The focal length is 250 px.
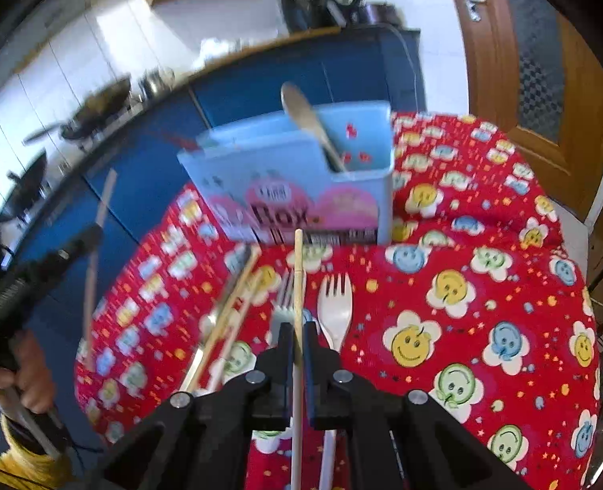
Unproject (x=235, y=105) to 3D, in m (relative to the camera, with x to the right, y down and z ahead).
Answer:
(-0.194, -0.425, 0.635)

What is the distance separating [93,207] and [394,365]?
766 millimetres

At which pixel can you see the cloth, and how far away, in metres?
[494,290], 0.140 metres

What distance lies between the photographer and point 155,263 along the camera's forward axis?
0.967 ft

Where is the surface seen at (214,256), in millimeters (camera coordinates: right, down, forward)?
(-98, 12, 262)

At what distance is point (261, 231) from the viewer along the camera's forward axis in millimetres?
242

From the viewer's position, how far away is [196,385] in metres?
0.163

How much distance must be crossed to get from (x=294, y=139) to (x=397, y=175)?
15.7 cm

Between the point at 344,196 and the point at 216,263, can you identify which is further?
the point at 216,263

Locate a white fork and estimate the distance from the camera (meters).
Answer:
[335,306], 0.171 meters

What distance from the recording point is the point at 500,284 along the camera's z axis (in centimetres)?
14.1

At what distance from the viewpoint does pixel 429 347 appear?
5.22 inches

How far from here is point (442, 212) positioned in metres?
0.217

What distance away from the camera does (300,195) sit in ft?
0.625

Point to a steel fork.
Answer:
(283, 306)

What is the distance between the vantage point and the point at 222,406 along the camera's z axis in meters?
0.059

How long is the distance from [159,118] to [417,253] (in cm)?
68.4

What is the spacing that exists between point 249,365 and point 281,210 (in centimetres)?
12.9

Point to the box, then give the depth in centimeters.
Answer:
(295, 190), 18.8 centimeters

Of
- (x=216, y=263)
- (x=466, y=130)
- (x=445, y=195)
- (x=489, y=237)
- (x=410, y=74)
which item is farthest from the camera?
(x=410, y=74)

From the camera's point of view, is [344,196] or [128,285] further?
[128,285]
